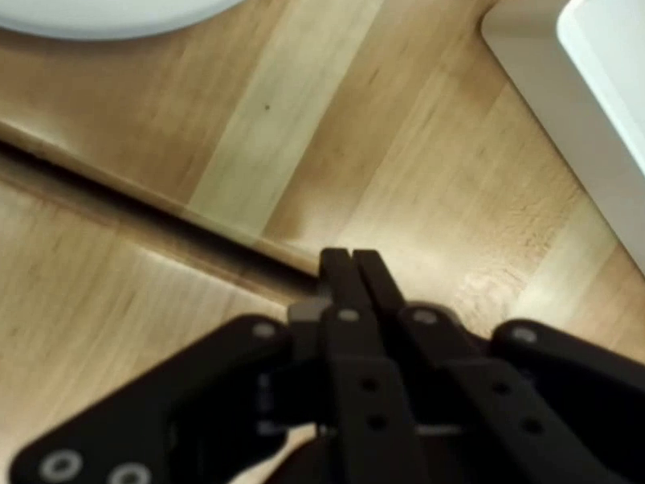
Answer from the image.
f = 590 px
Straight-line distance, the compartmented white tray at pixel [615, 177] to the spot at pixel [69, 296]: 18 centimetres.
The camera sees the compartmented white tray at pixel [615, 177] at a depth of 20 centimetres.
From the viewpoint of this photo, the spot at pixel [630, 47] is 19 centimetres away.
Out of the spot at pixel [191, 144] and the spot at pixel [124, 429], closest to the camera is the spot at pixel [124, 429].
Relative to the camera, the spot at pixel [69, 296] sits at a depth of 18 centimetres.
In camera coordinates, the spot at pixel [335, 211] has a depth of 20 centimetres.
